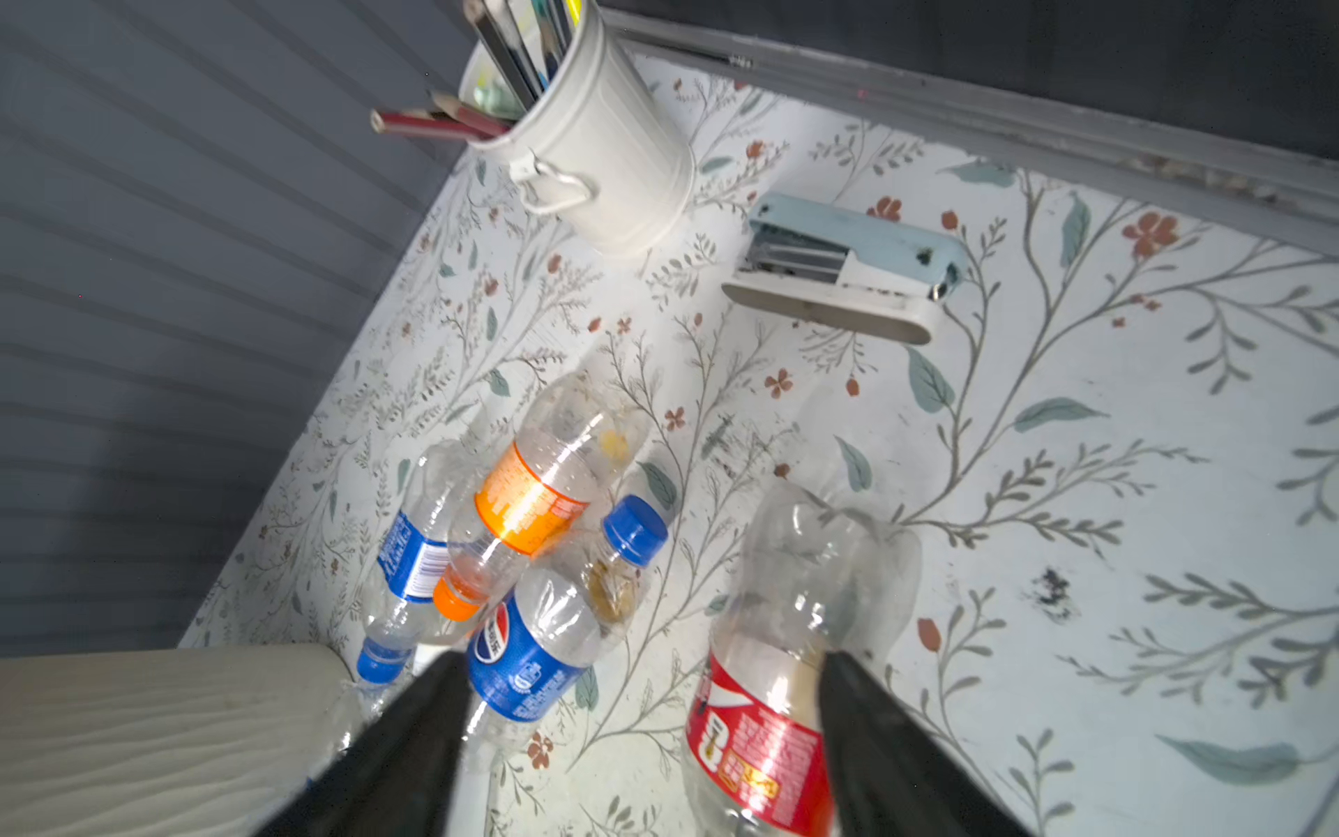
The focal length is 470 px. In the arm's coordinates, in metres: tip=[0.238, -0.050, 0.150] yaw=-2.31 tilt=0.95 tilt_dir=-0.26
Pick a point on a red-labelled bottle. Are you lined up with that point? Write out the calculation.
Red-labelled bottle: pixel (768, 724)
Where the gripper would land if lowered straight down: (772, 638)
Offset right in the image: about -0.003 m
Offset up in the image: about -0.025 m
Image right, in the arm's axes = (cos(yaw), sin(yaw)) = (cos(-2.31), sin(-2.31)) = (-0.674, -0.739)
Image up, in the arm's axes = (-sin(yaw), cos(yaw)) = (0.739, -0.674)
Move = offset right * image right + offset up * image up = -0.003 * (-0.674, -0.739) + (-0.025) * (0.739, -0.674) = (-0.016, 0.019) m
Target = tip + move = (0.238, -0.050) + (-0.016, 0.019) = (0.222, -0.031) m
Length of the move = sqrt((-0.016)^2 + 0.019^2) = 0.025 m
Lined up (within 0.02 m)? 0.025 >= 0.02, so no
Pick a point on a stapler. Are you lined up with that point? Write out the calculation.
Stapler: pixel (841, 267)
Where the gripper would land if lowered straight down: (772, 638)
Offset right in the image: about 0.037 m
Offset up in the image: about 0.142 m
Image right, in the arm's axes = (cos(yaw), sin(yaw)) = (cos(-2.31), sin(-2.31)) = (-0.674, -0.739)
Image up, in the arm's axes = (-sin(yaw), cos(yaw)) = (0.739, -0.674)
Move = offset right * image right + offset up * image up = 0.037 * (-0.674, -0.739) + 0.142 * (0.739, -0.674) = (0.080, -0.123) m
Target = tip + move = (0.238, -0.050) + (0.080, -0.123) = (0.318, -0.173) m
Length of the move = sqrt(0.080^2 + (-0.123)^2) = 0.147 m
Lined up (within 0.02 m)? 0.147 >= 0.02, so no
